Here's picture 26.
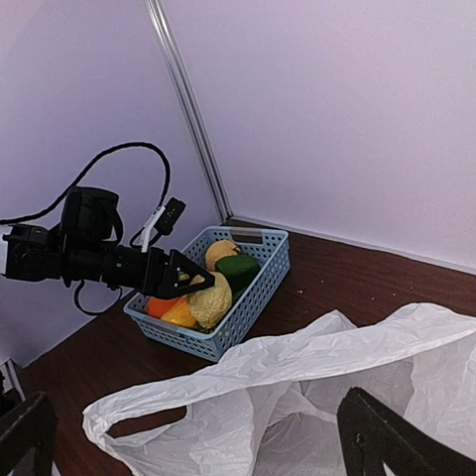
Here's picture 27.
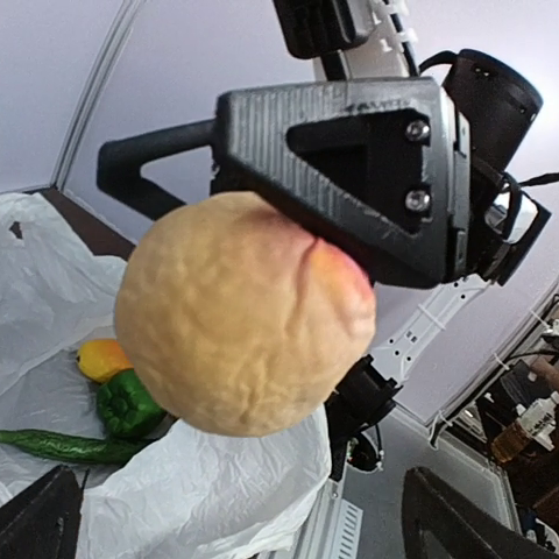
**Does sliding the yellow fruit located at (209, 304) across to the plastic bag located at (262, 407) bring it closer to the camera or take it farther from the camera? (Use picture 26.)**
closer

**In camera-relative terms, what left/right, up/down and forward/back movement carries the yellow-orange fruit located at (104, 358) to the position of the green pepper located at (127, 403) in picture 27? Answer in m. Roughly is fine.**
right: 0.04; down: 0.04; back: 0.05

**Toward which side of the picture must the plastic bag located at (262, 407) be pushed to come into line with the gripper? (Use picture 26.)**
left

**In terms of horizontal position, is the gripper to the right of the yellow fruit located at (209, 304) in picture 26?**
nope

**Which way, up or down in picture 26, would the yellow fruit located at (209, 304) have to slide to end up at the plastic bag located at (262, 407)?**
down

